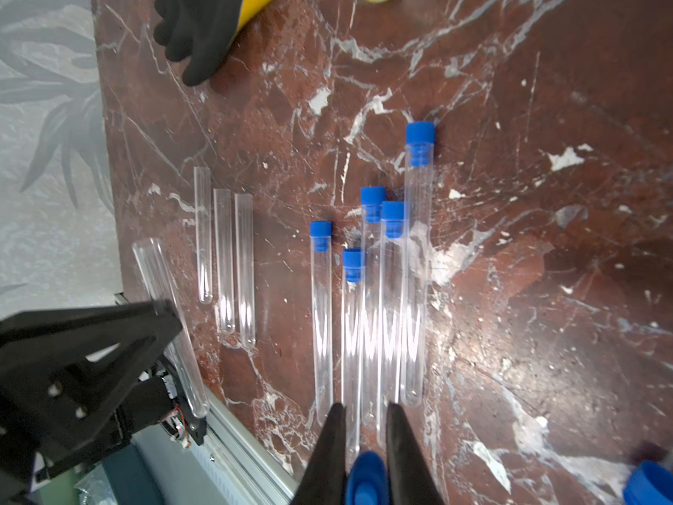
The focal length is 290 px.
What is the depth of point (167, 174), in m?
0.38
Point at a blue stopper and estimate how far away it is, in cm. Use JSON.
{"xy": [652, 488], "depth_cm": 11.2}
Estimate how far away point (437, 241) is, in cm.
16.7
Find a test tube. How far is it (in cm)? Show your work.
Position in the image: (420, 130)
Edge pixels: (413, 405), (420, 121)
Size in pixels = √((420 − 413)² + (405 − 121)²) = 284 px
True size ≈ 16.0 cm
Depth = focal length × true size ÷ size in pixels = 290 × 16.0 ÷ 284 = 16.3 cm
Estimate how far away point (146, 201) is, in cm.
43.8
